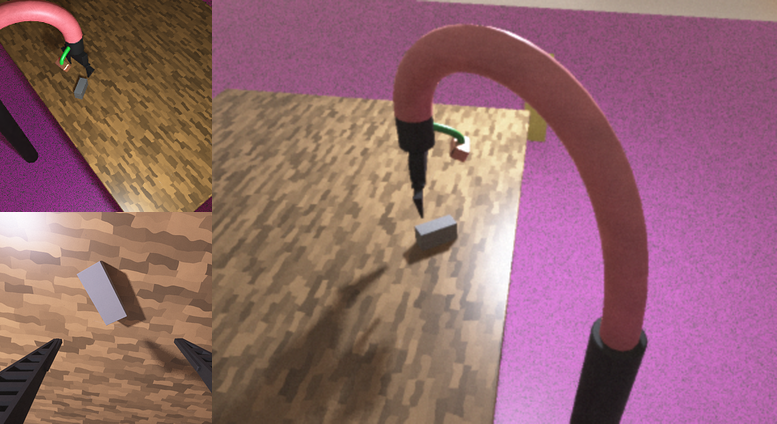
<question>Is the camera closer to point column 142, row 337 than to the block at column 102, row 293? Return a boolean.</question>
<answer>false</answer>
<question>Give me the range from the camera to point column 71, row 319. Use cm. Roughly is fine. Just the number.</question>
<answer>23</answer>
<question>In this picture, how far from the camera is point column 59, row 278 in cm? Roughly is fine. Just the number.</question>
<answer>20</answer>
